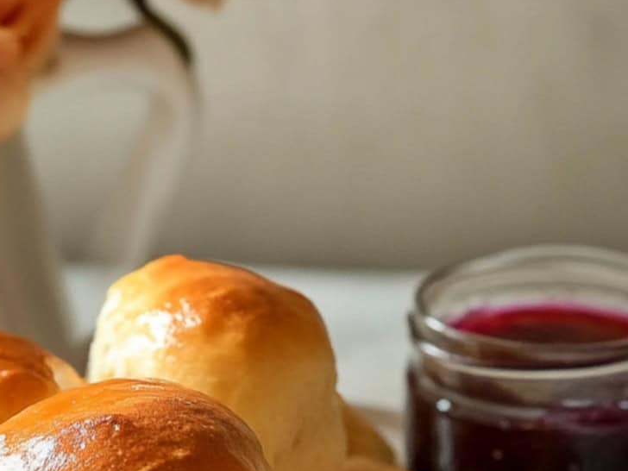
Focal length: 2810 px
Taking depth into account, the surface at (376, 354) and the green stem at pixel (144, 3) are 18 centimeters apart.
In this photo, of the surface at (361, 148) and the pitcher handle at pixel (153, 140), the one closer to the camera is the pitcher handle at pixel (153, 140).
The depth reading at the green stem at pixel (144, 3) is 78 centimeters.
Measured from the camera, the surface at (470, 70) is 97 centimeters away.
